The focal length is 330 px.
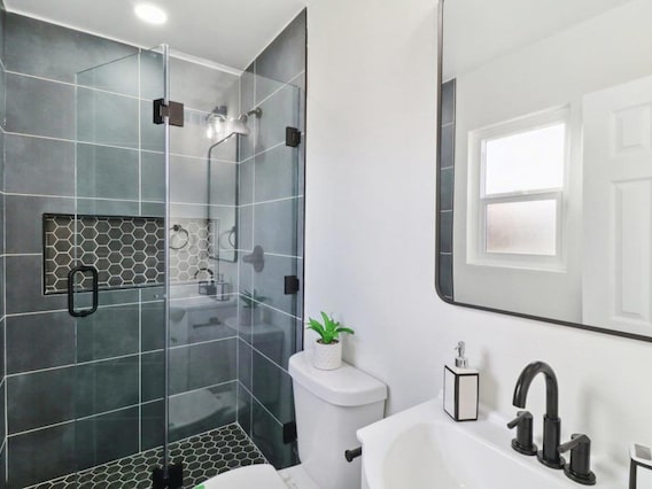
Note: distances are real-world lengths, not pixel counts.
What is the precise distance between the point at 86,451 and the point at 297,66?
7.58ft

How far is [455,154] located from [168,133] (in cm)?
130

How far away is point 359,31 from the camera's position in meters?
1.31

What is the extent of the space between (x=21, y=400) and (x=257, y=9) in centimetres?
235

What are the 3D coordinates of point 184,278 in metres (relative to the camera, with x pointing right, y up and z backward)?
(-0.72, -0.17, -1.70)

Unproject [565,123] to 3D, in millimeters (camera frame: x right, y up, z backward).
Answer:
(517, 261, -718)

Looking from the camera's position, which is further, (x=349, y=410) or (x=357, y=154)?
(x=357, y=154)

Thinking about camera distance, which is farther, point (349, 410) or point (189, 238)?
point (189, 238)

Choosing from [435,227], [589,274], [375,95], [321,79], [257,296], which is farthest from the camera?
[257,296]

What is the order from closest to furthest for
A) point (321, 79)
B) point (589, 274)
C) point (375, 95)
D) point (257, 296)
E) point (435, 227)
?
1. point (589, 274)
2. point (435, 227)
3. point (375, 95)
4. point (321, 79)
5. point (257, 296)

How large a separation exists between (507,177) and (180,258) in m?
1.48

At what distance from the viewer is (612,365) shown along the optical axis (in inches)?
25.5

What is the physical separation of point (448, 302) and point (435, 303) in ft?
0.15

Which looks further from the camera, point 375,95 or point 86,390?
point 86,390

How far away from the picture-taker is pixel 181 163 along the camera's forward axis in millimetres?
1669

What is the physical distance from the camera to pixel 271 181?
1819 mm

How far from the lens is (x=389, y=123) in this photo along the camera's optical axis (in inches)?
45.8

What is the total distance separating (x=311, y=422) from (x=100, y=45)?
231cm

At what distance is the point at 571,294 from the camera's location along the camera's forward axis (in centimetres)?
71

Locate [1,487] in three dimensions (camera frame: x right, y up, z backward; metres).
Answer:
(-1.59, -1.19, -1.65)

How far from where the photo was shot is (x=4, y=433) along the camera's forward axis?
1.69 m

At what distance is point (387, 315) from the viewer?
117 cm

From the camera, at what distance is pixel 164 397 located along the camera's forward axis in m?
1.62
